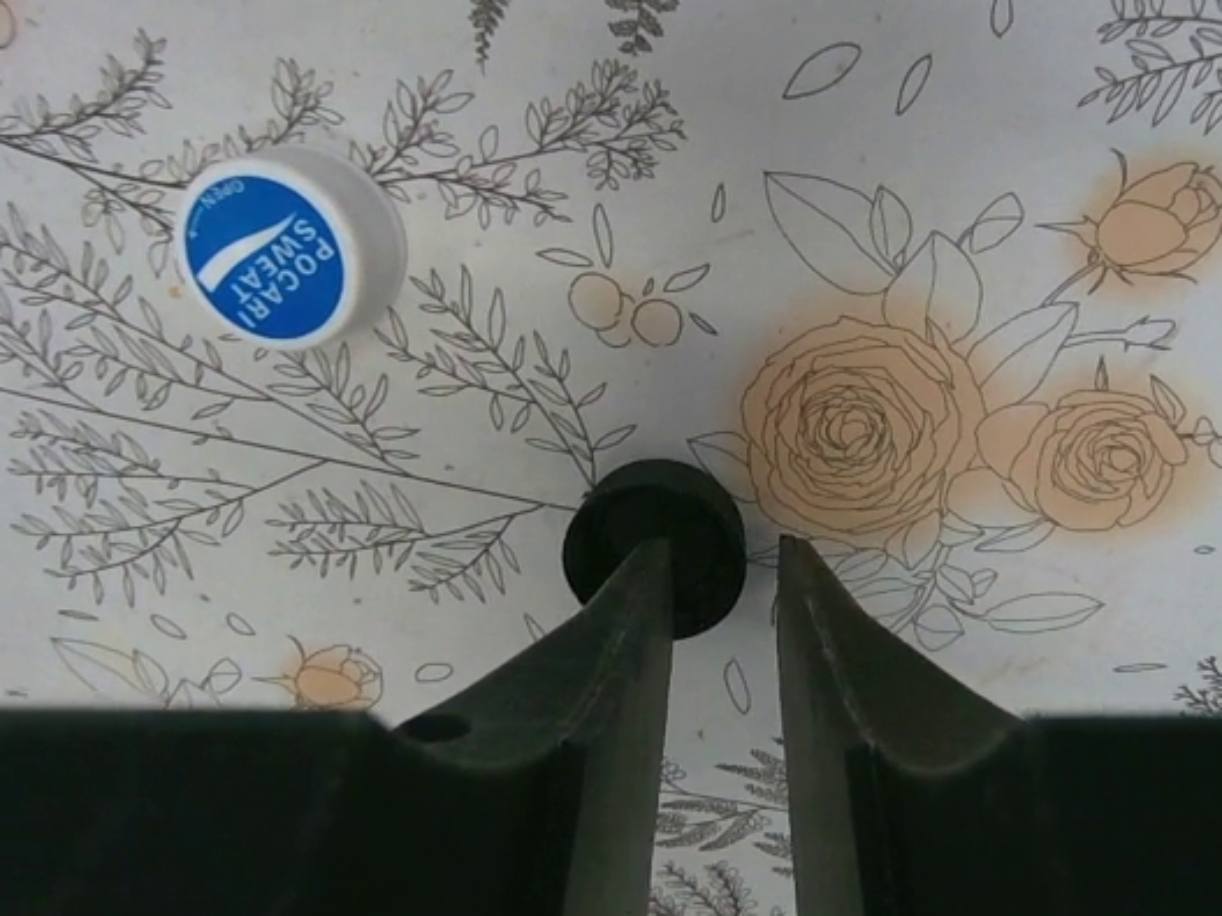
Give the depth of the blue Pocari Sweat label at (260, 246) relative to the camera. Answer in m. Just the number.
0.133
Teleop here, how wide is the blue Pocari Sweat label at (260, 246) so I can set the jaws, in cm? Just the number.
2.5
